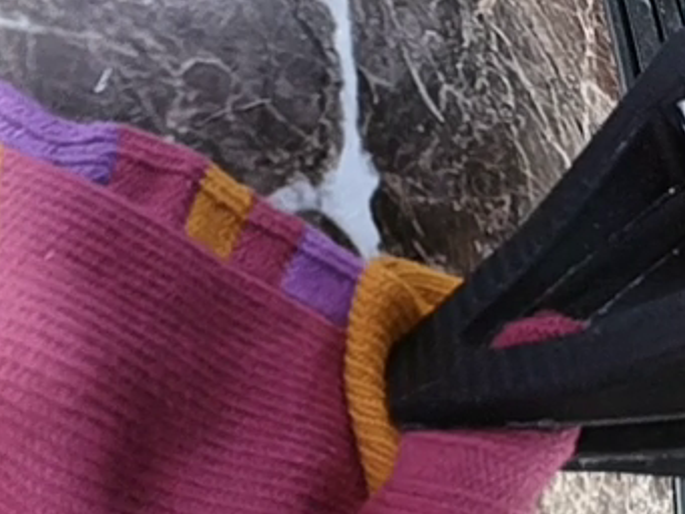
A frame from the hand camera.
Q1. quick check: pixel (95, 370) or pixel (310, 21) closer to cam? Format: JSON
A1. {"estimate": "pixel (95, 370)"}

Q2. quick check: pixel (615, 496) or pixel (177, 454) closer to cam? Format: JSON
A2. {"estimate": "pixel (177, 454)"}

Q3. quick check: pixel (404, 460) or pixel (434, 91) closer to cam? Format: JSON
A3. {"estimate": "pixel (404, 460)"}

